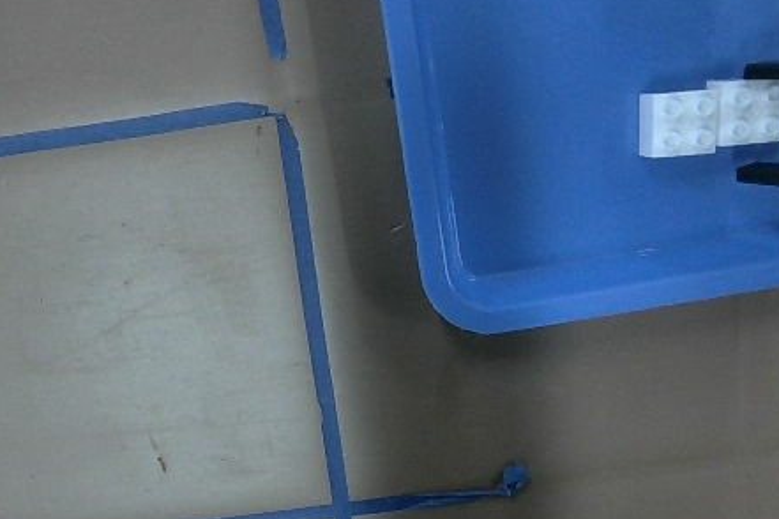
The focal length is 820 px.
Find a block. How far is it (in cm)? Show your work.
Position in the image: (677, 120)
Endpoints: (679, 92), (679, 154)
Span in pixels = 154 - 92 = 62 px
Real span: about 3.1 cm
Depth = focal length * real span / span in pixels = 820 * 3.1 / 62 = 41.0 cm
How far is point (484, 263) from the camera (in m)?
0.45
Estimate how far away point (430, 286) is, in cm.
42.5
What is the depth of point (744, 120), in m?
0.41
